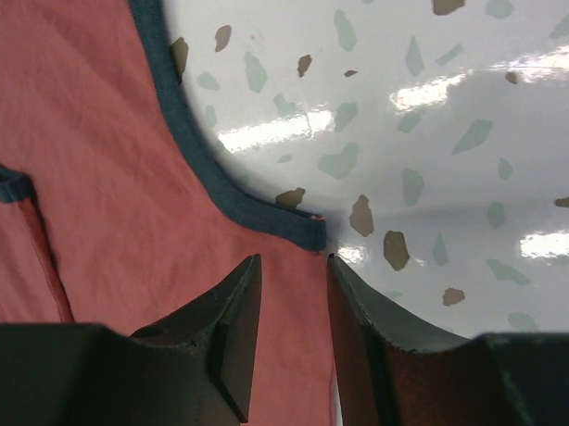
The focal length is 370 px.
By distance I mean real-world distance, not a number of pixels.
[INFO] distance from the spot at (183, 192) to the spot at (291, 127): 83 millimeters
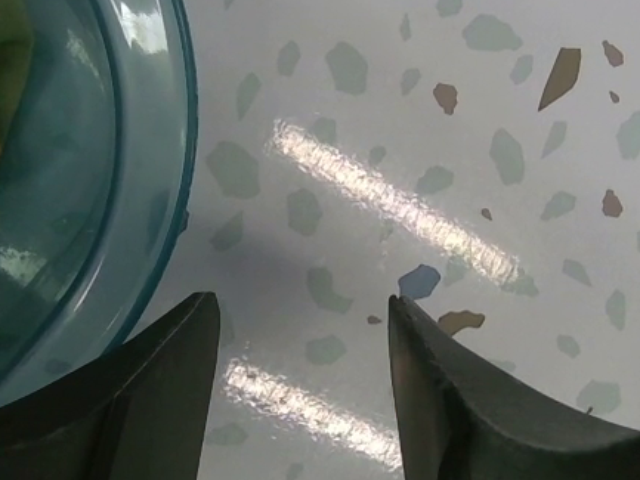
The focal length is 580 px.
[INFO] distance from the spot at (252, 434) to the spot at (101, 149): 107 millimeters
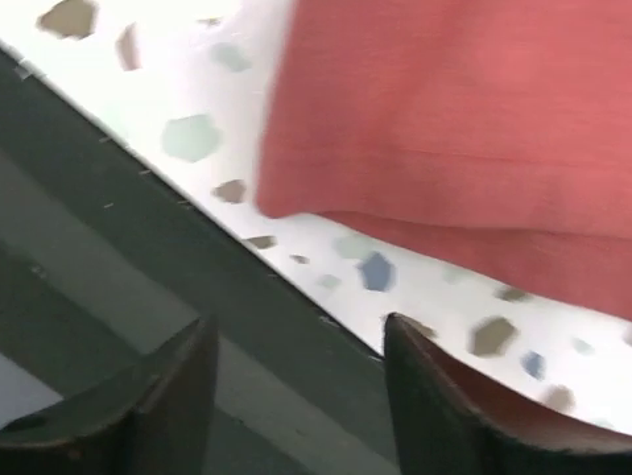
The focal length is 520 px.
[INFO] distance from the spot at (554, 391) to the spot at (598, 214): 72 millimeters
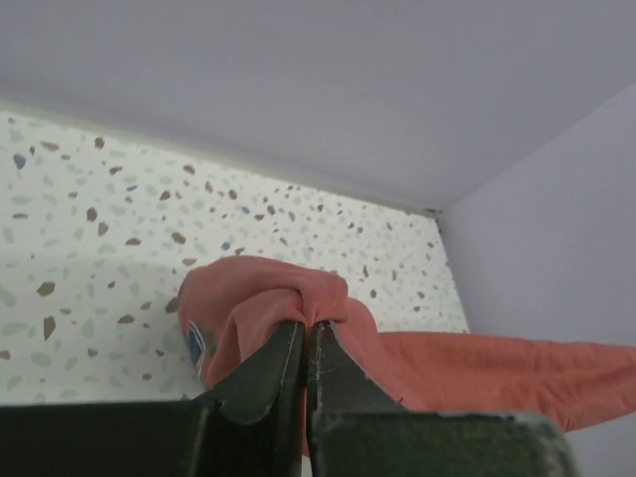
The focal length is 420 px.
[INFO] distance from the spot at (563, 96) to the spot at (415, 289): 447 millimeters
